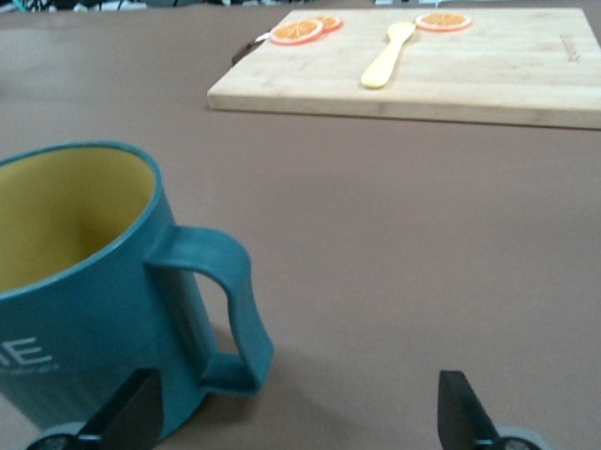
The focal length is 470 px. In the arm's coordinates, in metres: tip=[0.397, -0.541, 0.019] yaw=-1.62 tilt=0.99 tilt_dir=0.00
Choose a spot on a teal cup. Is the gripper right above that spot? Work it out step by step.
Teal cup: pixel (68, 290)
Where the gripper would land: (309, 436)
Error right in the image: about -0.055 m
Error up in the image: about -0.003 m
Image right, in the arm's axes = (cos(yaw), sin(yaw)) = (cos(-1.62), sin(-1.62)) = (-0.049, -0.999)
Image up, in the arm's axes = (-sin(yaw), cos(yaw)) = (0.999, -0.049)
Move = error right * image right + error up * image up = -0.055 * (-0.049, -0.999) + (-0.003) * (0.999, -0.049) = (0.000, 0.055) m
Target = tip + move = (0.397, -0.541) + (0.000, 0.055) = (0.397, -0.486) m
Length of the move = sqrt(0.000^2 + 0.055^2) = 0.055 m
Lined up (within 0.02 m)? 0.055 >= 0.02, so no
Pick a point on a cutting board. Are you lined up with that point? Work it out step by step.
Cutting board: pixel (526, 67)
Where the gripper would land: (309, 436)
Error right in the image: about 0.179 m
Error up in the image: about 0.299 m
Image right, in the arm's axes = (cos(yaw), sin(yaw)) = (cos(-1.62), sin(-1.62)) = (-0.049, -0.999)
Image up, in the arm's axes = (-sin(yaw), cos(yaw)) = (0.999, -0.049)
Move = error right * image right + error up * image up = 0.179 * (-0.049, -0.999) + 0.299 * (0.999, -0.049) = (0.290, -0.193) m
Target = tip + move = (0.397, -0.541) + (0.290, -0.193) = (0.687, -0.734) m
Length of the move = sqrt(0.290^2 + (-0.193)^2) = 0.348 m
Lined up (within 0.02 m)? 0.348 >= 0.02, so no
